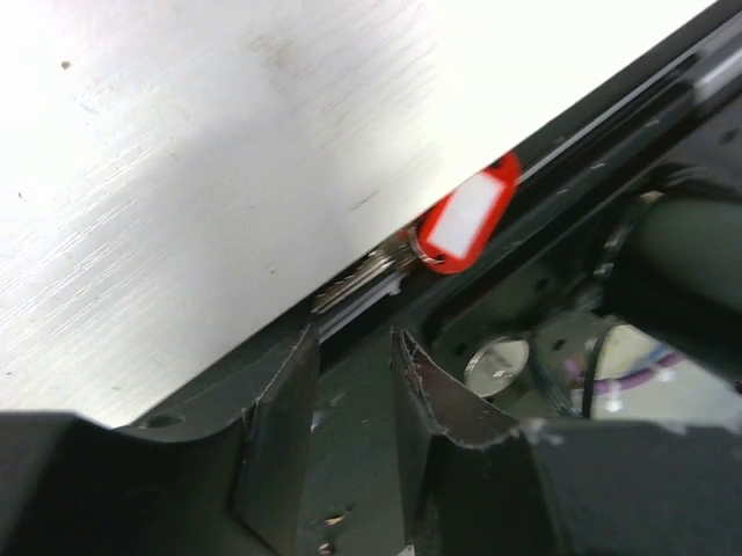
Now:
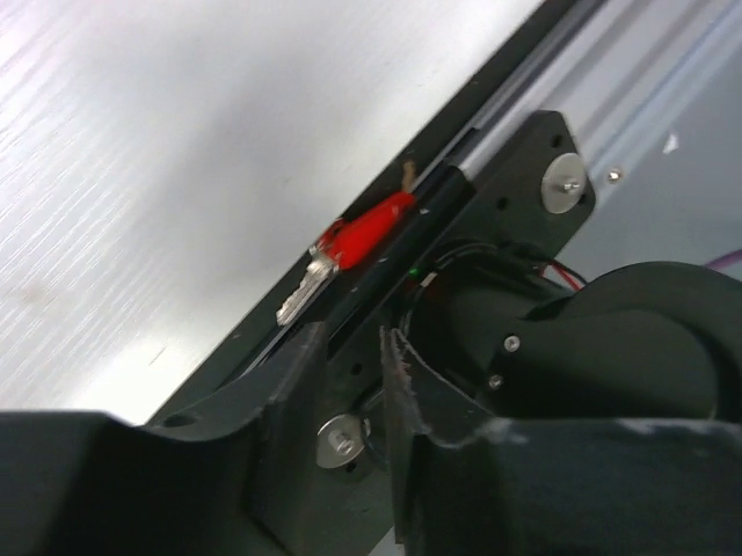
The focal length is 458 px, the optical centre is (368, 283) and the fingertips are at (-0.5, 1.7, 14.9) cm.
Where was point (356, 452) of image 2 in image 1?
[514, 376]
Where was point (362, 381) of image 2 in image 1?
[545, 297]
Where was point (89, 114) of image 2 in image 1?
out of view
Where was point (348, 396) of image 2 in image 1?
[521, 315]
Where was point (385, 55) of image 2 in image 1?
out of view
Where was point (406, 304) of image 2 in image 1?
[626, 218]
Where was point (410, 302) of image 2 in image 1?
[632, 217]
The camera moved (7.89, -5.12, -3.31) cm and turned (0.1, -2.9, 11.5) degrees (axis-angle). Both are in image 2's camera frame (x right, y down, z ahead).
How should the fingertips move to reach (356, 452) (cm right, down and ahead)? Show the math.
Same point in image 1: (514, 376)
Lens distortion: small
Without the rotation = (514, 376) rotated by (-0.1, 2.9, -11.5) degrees = (556, 345)
Parallax in x = 556 - 356 = 200 px
Pixels from centre = 556 - 368 = 188 px
Depth = (focal length * move right - pixels from centre * move ahead) / parallax = (458 * 7.89 - 188 * (-3.31)) / 200 = (3613.62 - (-622.28)) / 200 = 4235.9 / 200 = 21.2 cm
Right of the camera = (x - centre x) * depth / focal length = (356 - 368) * 21.2 / 458 = -0.6 cm
Down from the camera = (y - centre y) * depth / focal length = (452 - 283) * 21.2 / 458 = 7.8 cm
Offset = (right, down, depth) - fingertips = (-0.6, 7.8, 21.2) - (-0.5, 1.7, 14.9) = (-0.1, 6.1, 6.3) cm
Is that point where the fingertips would close? no
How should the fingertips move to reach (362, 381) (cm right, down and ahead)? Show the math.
Same point in image 1: (545, 297)
Lens distortion: small
Without the rotation = (545, 297) rotated by (-0.1, 2.9, -11.5) degrees = (571, 259)
Parallax in x = 571 - 362 = 209 px
Pixels from centre = 571 - 368 = 203 px
Depth = (focal length * move right - pixels from centre * move ahead) / parallax = (458 * 7.89 - 203 * (-3.31)) / 209 = (3613.62 - (-671.93)) / 209 = 4285.55 / 209 = 20.5 cm
Right of the camera = (x - centre x) * depth / focal length = (362 - 368) * 20.5 / 458 = -0.3 cm
Down from the camera = (y - centre y) * depth / focal length = (381 - 283) * 20.5 / 458 = 4.4 cm
Offset = (right, down, depth) - fingertips = (-0.3, 4.4, 20.5) - (-0.5, 1.7, 14.9) = (0.2, 2.7, 5.6) cm
Is that point where the fingertips would close? no
